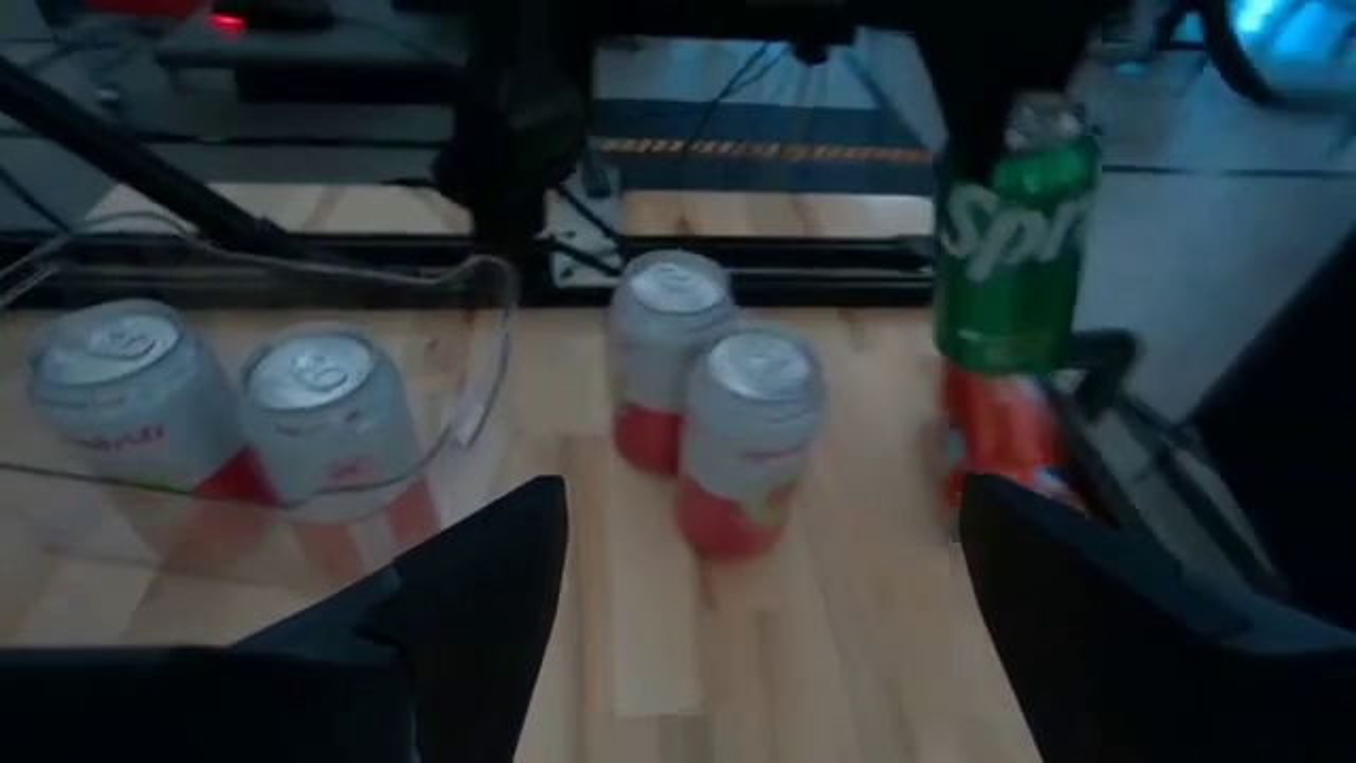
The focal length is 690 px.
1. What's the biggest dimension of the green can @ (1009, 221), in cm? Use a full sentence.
Measured end to end, the green can @ (1009, 221) is approximately 12.3 centimeters.
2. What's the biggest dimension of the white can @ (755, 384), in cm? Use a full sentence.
Measured end to end, the white can @ (755, 384) is approximately 12.4 centimeters.
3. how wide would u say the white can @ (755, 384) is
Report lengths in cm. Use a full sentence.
To fit around the white can @ (755, 384), the fingers should spread 5.9 centimeters.
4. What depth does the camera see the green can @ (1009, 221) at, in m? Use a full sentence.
The camera sees the green can @ (1009, 221) at a depth of 0.282 meters.
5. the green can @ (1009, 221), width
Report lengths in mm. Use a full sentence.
Side to side, the width of the green can @ (1009, 221) is about 61 millimeters.
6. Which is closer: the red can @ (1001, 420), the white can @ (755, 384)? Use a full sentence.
Out of the red can @ (1001, 420) and the white can @ (755, 384), closest to the camera is the white can.
